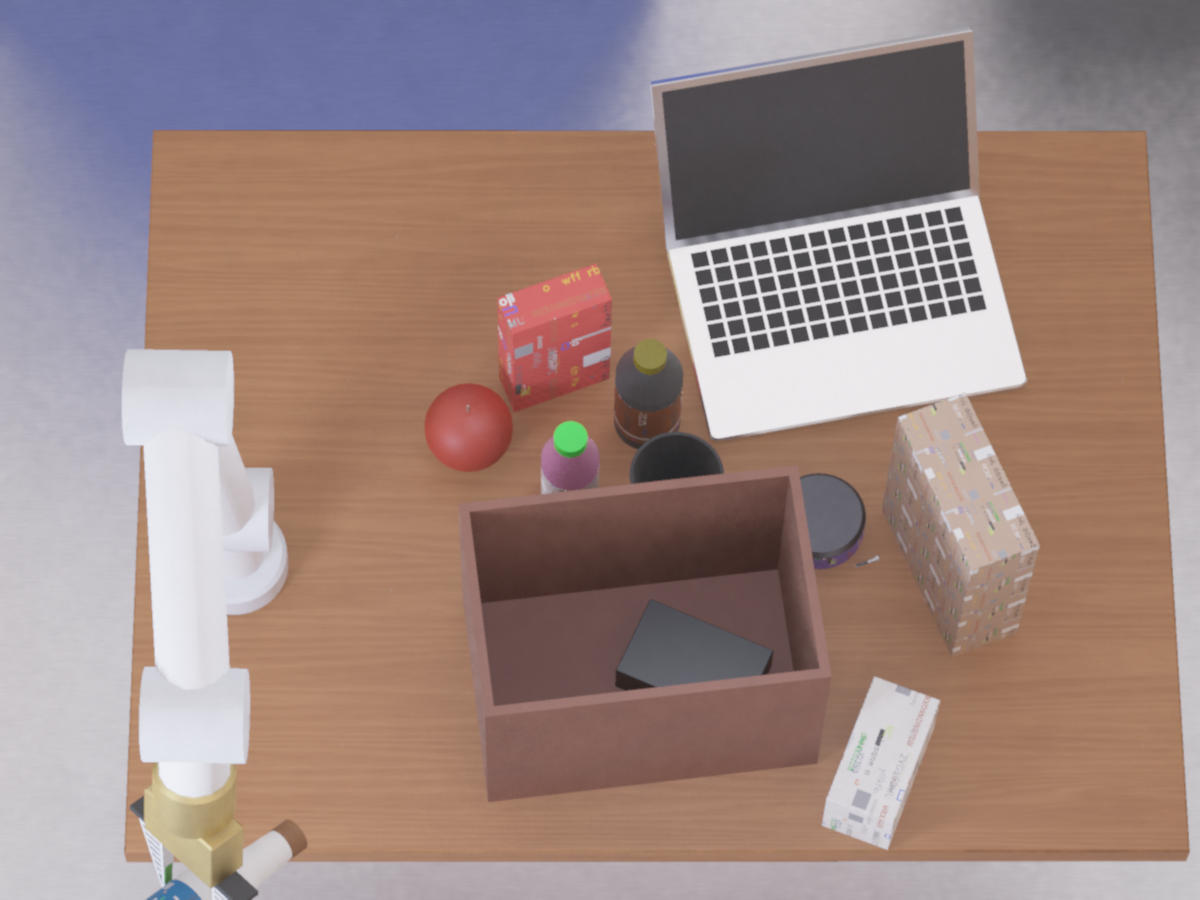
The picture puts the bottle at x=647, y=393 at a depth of 4.10 metres.
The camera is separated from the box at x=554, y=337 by 4.09 metres.
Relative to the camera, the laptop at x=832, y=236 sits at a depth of 4.27 metres.
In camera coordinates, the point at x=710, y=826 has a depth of 4.05 metres.
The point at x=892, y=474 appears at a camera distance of 4.08 metres.
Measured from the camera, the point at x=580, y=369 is 4.18 metres away.
